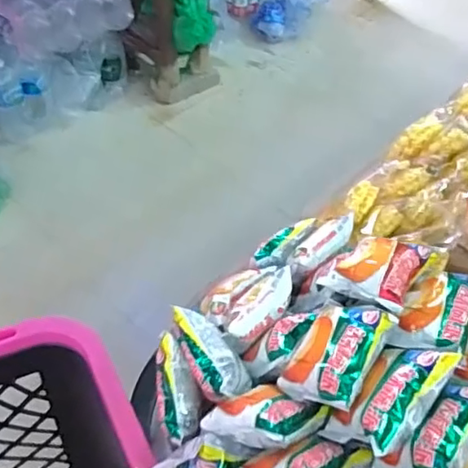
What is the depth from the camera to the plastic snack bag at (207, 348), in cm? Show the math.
Edges: (177, 306), (227, 399)
True size parallel to the image plane ~ 9.2 cm
Size in pixels = sqrt((227 - 177)**2 + (399 - 306)**2) = 106 px
Focal length ~ 580 px
Depth = focal length * true size / size in pixels = 580 * 9.2 / 106 = 50.3 cm
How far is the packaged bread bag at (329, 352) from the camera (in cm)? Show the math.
Edges: (361, 306), (309, 401)
True size parallel to the image plane ~ 8.7 cm
Size in pixels = sqrt((361 - 309)**2 + (401 - 306)**2) = 108 px
Depth = focal length * true size / size in pixels = 580 * 8.7 / 108 = 46.7 cm
